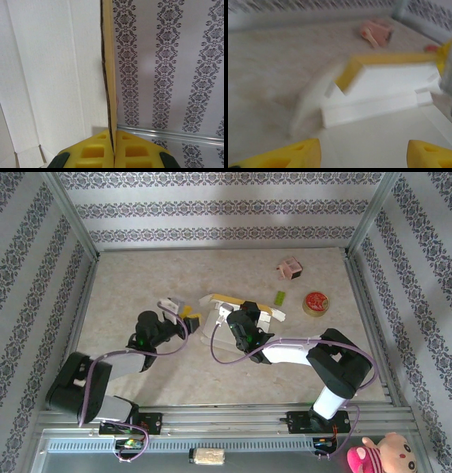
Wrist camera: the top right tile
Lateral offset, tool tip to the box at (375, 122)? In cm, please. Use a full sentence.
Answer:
The lateral offset of the box at (375, 122) from the gripper fingertips is 1.9 cm right.
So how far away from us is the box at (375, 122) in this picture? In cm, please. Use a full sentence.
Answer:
The box at (375, 122) sits 30.8 cm from the camera.
